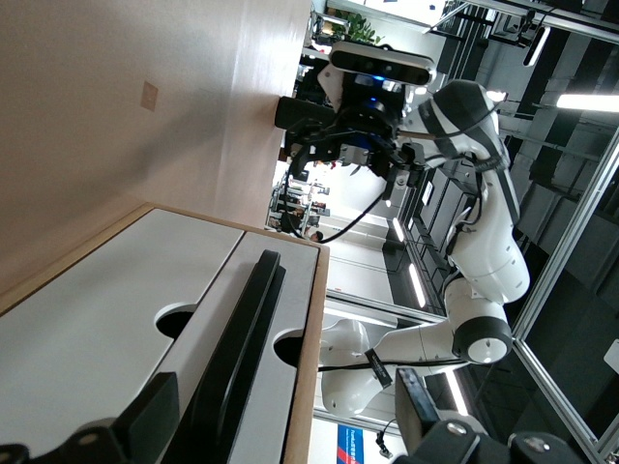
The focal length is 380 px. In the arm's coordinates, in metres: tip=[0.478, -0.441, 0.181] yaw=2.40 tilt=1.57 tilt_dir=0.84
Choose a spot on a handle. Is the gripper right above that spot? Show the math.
Handle: pixel (232, 358)
Going straight down, the gripper lands: left of the image
Gap right in the image ≈ -0.010 m (measured parallel to the ground, though from here the point appears right of the landing spot)
Gap up in the image ≈ -0.029 m
Image right, in the arm's axes = (cos(yaw), sin(yaw)) = (cos(2.40), sin(2.40)) = (-0.737, 0.675)
Image up, in the arm's axes = (-sin(yaw), cos(yaw)) = (-0.675, -0.737)
Move = gap right × image right + gap up × image up = -0.010 × (-0.737, 0.675) + (-0.029) × (-0.675, -0.737) = (0.027, 0.015) m
Target = tip + move = (0.478, -0.441) + (0.027, 0.015) = (0.505, -0.426) m
Distance to move = √(0.027² + 0.015²) = 0.031 m
Lined up (within 0.02 m)? 0.031 ≥ 0.02, so no
